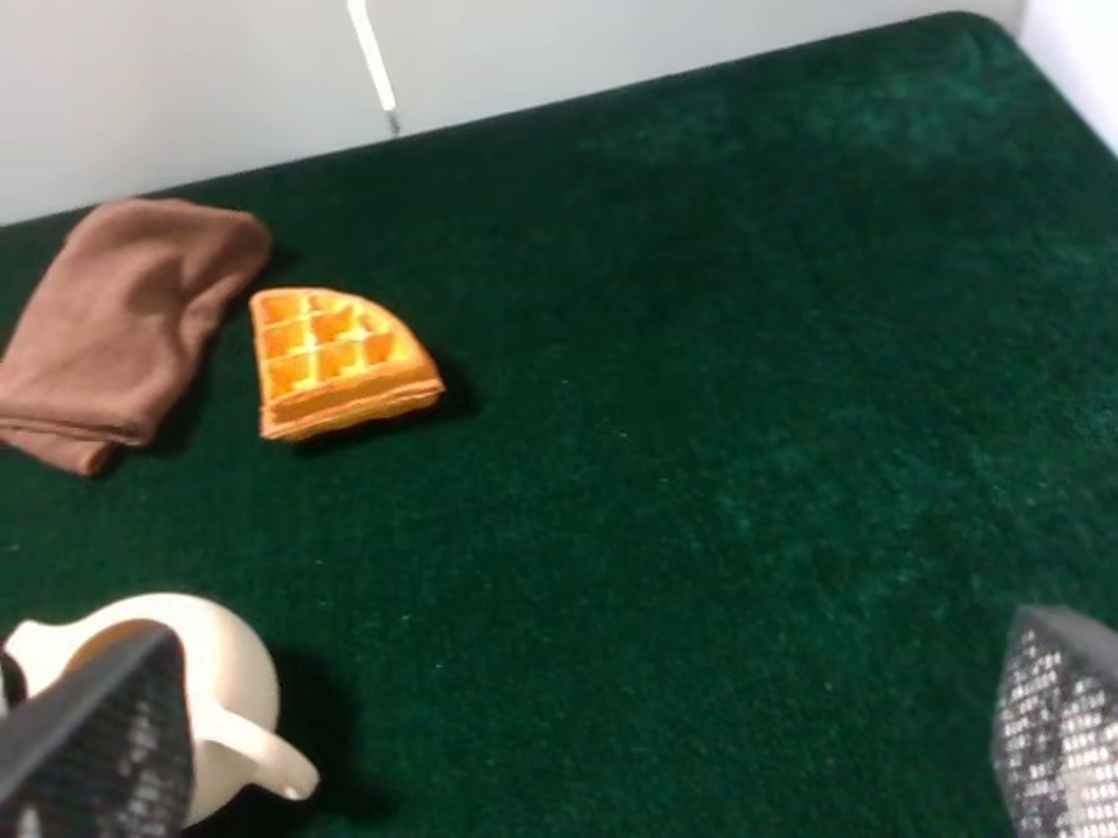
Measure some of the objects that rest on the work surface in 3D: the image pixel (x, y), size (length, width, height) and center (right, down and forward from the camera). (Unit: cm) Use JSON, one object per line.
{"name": "orange toy waffle", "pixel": [329, 360], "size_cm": [8.2, 7.9, 3.4], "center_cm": [-10.2, -2.9, 51.8]}

